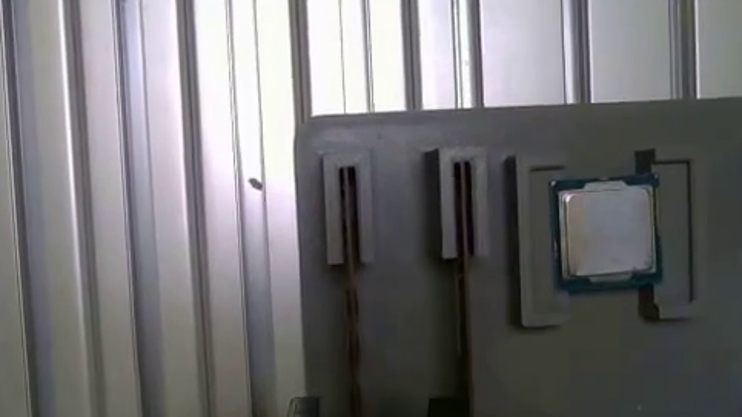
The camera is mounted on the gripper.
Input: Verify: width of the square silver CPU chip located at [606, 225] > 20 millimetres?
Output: Yes.
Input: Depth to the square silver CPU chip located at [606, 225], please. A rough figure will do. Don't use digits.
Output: Two hundred one millimetres.
